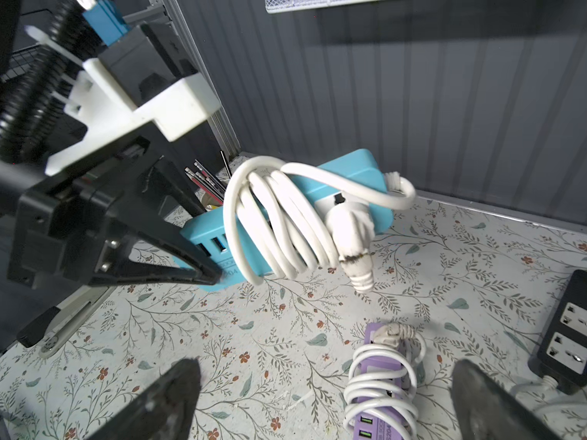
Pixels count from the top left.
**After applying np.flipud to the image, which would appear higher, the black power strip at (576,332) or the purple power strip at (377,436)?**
The purple power strip

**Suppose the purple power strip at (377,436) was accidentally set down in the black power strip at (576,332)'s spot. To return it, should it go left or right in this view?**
Left

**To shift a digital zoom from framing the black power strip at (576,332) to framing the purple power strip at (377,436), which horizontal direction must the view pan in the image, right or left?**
Left

